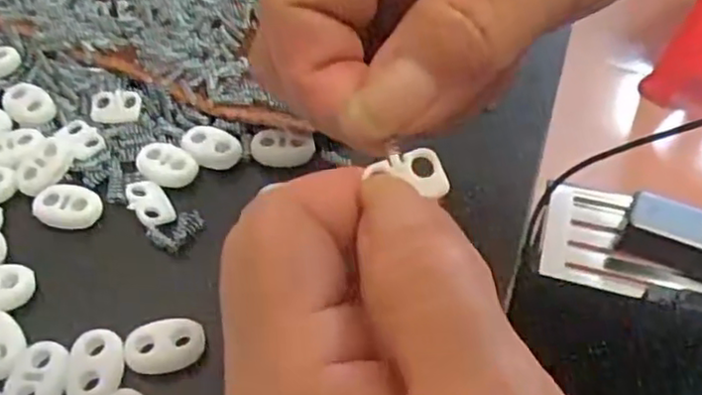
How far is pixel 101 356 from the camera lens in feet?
0.63

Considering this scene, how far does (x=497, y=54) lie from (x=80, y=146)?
162 mm

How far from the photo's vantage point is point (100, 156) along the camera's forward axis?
242 mm

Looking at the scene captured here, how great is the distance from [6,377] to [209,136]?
10.1 cm

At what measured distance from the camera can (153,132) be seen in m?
0.25

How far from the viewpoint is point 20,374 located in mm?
188

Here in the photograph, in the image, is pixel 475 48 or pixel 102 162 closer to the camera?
pixel 475 48

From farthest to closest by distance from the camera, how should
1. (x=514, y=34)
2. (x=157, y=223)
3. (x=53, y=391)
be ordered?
(x=157, y=223) → (x=53, y=391) → (x=514, y=34)

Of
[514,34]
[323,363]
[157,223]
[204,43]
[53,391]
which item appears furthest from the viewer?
[204,43]

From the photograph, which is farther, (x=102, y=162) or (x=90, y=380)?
(x=102, y=162)

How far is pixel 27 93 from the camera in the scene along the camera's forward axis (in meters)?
0.26

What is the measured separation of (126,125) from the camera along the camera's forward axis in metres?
0.25

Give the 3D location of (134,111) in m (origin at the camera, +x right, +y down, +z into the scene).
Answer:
(-0.081, -0.032, 0.253)

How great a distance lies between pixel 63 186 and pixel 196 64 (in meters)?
0.07

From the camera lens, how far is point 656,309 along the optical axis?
645 millimetres

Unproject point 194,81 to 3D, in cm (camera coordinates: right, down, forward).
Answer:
(-6.0, -4.4, 25.9)

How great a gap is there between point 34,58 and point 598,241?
630 millimetres

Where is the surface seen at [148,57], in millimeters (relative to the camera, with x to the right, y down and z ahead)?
(-79, -55, 265)

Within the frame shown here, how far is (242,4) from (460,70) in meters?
0.17

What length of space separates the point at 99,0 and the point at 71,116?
69 millimetres

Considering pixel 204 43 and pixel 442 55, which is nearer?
pixel 442 55

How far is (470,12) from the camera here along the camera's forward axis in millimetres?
139

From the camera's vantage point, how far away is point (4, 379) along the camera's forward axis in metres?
0.19
